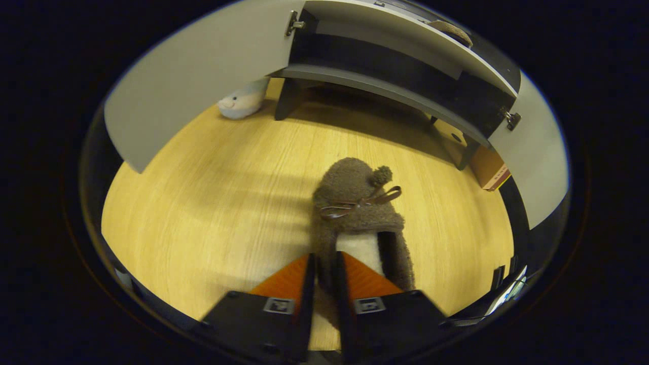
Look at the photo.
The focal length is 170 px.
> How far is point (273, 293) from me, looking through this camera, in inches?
3.0 in
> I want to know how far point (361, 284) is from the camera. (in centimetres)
8.9 cm
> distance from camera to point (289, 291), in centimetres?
8.1 cm
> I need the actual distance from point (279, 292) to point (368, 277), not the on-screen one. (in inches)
2.5 in
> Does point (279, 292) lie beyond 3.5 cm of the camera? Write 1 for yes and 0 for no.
1
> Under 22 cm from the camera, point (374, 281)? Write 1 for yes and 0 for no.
1
